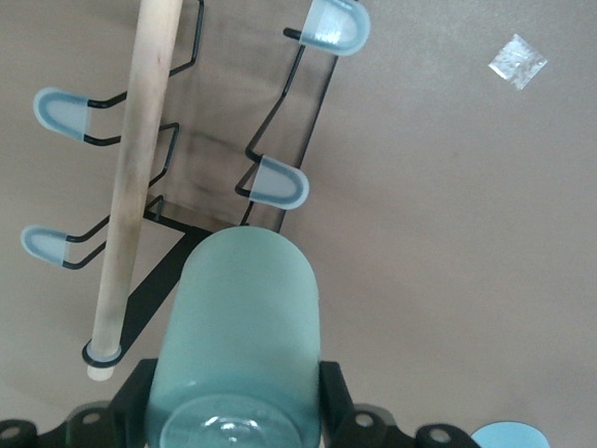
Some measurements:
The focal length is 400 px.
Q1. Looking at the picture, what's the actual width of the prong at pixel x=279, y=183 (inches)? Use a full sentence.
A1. The prong at pixel x=279, y=183 has a width of 1.0 inches.

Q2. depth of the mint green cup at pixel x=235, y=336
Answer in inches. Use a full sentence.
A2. The camera is separated from the mint green cup at pixel x=235, y=336 by 5.2 inches.

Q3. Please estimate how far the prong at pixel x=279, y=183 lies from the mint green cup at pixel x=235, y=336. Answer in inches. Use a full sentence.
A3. Measured in 3D, the distance from the prong at pixel x=279, y=183 to the mint green cup at pixel x=235, y=336 is 2.9 inches.

